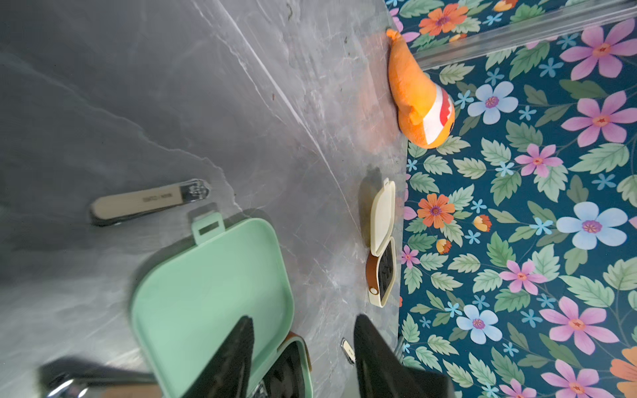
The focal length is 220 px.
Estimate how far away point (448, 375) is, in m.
0.600
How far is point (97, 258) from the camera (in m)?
0.107
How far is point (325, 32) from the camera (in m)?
0.250
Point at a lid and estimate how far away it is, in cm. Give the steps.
Position in the image: (383, 205)
Opposite edges: (380, 254), (384, 180)
Apparent size = √((384 − 380)² + (254 − 180)²) = 74 px
Real size ≈ 12.1 cm
Depth = focal length × real size / apparent size = 220 × 12.1 / 74 = 36.0 cm
